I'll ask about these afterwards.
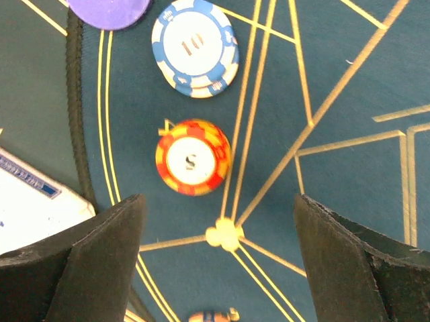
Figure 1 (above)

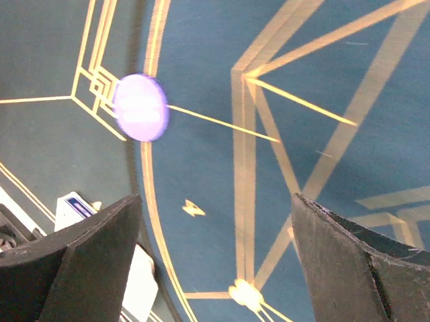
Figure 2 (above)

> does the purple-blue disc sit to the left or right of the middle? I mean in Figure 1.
left
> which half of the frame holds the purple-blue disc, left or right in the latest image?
left
